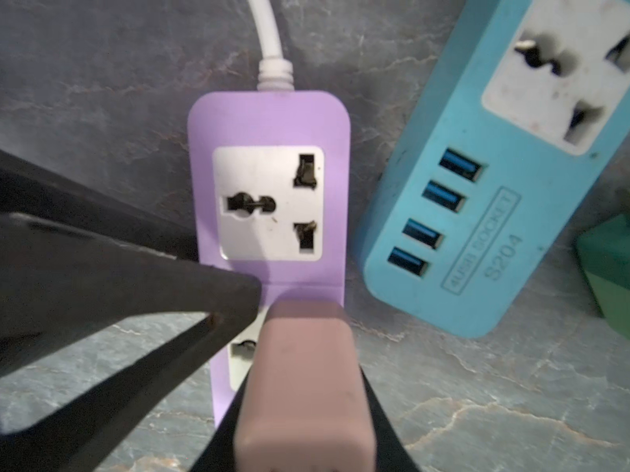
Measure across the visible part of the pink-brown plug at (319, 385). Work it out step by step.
Physical span: about 2.6 cm
Edges: (247, 385), (363, 385)
Span in pixels = 363 - 247 = 116 px
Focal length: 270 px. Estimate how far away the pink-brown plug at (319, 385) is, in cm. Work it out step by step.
Depth = focal length * physical span / span in pixels = 270 * 2.6 / 116 = 6.1 cm
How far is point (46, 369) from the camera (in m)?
0.14
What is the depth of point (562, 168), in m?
0.08
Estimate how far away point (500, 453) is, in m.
0.14
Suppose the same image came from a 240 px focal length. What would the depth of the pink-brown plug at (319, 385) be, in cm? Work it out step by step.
Depth = focal length * physical span / span in pixels = 240 * 2.6 / 116 = 5.4 cm
